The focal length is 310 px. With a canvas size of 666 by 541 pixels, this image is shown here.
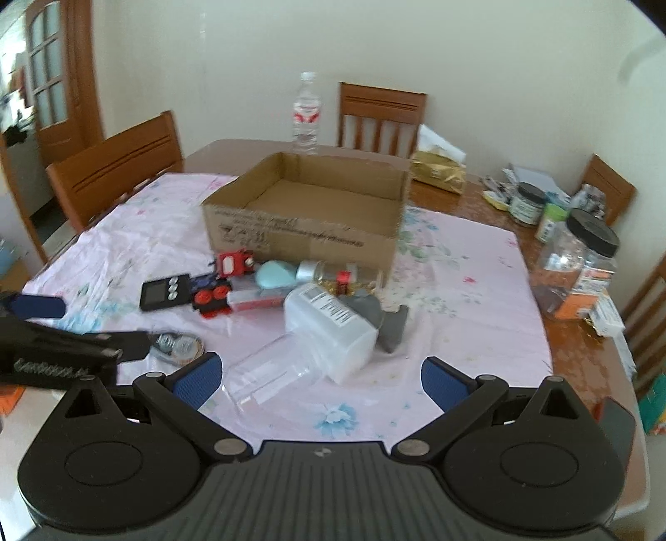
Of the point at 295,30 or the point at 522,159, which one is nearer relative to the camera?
the point at 295,30

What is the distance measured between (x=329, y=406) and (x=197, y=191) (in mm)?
494

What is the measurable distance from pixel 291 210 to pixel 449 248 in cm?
26.2

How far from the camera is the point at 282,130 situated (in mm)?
1424

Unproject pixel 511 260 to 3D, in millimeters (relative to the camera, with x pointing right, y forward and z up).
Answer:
(316, 449, 41)

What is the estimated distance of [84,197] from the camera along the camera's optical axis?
507mm

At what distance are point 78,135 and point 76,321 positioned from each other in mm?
2104

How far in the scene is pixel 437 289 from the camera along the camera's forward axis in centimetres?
38.7

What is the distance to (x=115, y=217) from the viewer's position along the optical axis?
48.9cm

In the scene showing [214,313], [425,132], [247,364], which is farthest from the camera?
[425,132]

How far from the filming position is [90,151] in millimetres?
501

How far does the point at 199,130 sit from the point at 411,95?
3.767 ft

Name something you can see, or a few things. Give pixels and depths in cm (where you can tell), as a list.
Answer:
- white plastic bottle (325,329): 26.0 cm
- gold bag (437,175): 61.9 cm
- open empty cardboard box (308,217)

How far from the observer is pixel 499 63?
928 mm

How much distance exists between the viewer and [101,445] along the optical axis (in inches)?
1.82

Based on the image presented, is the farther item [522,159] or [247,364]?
[522,159]

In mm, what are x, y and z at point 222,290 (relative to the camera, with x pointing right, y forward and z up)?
(-109, 328, -6)

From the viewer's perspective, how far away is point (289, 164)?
22.01 inches
